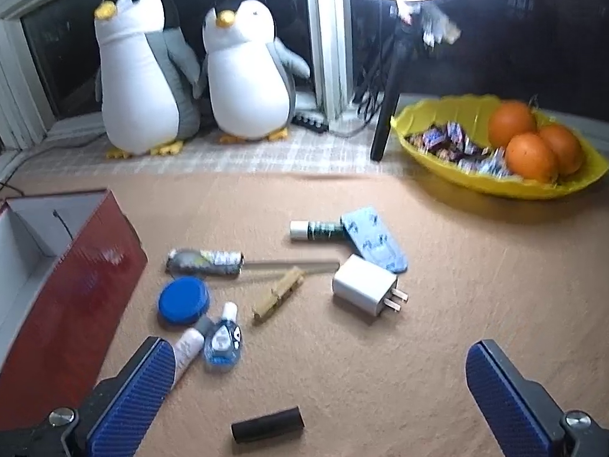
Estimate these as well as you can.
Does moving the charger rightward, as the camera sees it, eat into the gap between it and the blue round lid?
No

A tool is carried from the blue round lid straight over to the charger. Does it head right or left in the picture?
Right

